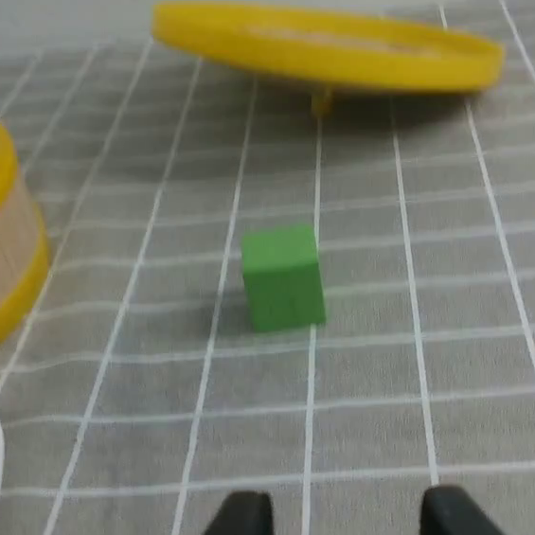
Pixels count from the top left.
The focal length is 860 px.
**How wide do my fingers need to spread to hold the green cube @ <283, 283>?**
1.3 in

